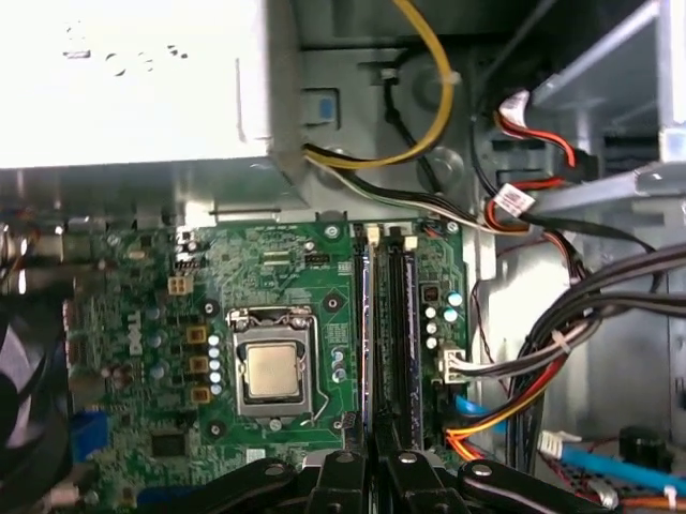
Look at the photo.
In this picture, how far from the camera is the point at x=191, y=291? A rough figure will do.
Approximately 10 inches.

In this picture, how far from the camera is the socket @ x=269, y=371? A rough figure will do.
Approximately 10 inches.

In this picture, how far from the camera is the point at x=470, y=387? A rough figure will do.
Approximately 11 inches.

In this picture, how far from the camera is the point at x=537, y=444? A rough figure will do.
Approximately 8 inches.

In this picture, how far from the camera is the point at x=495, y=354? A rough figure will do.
Approximately 11 inches.

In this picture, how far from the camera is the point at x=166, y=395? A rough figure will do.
Approximately 10 inches.

